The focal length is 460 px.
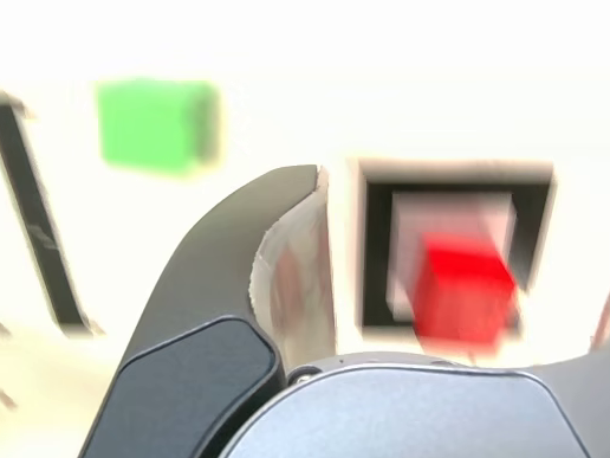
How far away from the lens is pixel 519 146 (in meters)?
0.210

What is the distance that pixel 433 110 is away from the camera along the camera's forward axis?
0.206 m

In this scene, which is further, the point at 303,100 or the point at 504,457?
the point at 303,100

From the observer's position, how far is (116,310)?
280 millimetres

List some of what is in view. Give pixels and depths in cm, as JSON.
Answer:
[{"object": "green cube", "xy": [157, 124], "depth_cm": 18.4}, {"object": "red cube", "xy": [458, 290], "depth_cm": 21.6}]

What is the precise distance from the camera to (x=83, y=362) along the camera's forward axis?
0.303m

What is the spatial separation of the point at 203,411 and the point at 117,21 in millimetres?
190

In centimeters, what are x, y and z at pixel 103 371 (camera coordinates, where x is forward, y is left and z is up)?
(30.6, 13.1, -9.2)

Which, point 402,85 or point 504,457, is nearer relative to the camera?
point 504,457

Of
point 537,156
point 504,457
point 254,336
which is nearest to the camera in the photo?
point 504,457

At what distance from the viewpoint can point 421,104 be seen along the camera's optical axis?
8.07 inches

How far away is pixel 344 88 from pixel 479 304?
0.119 meters

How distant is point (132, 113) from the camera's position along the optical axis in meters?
0.183

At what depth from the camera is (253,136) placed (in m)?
0.222

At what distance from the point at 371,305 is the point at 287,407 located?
21.2 centimetres

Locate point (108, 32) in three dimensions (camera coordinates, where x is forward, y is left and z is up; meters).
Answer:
(0.201, 0.086, 0.086)

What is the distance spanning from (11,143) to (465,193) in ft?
0.743

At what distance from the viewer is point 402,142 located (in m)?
0.216
